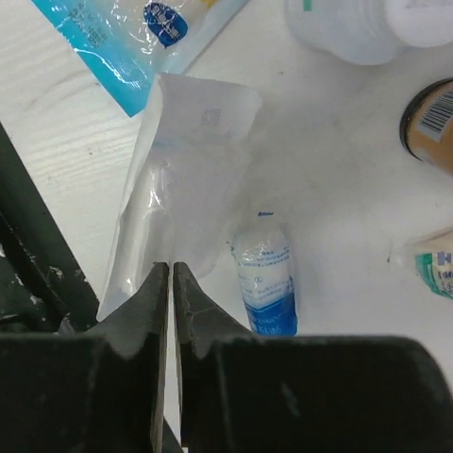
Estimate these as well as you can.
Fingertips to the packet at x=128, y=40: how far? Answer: 11.9 cm.
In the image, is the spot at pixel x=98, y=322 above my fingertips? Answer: No.
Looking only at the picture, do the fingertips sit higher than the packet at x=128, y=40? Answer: No.
